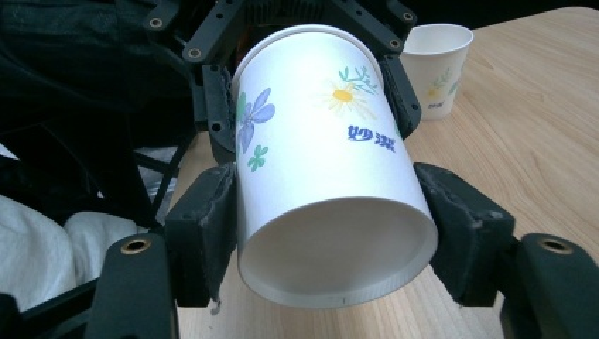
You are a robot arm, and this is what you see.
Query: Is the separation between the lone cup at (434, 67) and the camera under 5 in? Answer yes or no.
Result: no
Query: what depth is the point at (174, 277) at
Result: 2.6 in
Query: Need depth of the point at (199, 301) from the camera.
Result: 2.8 in
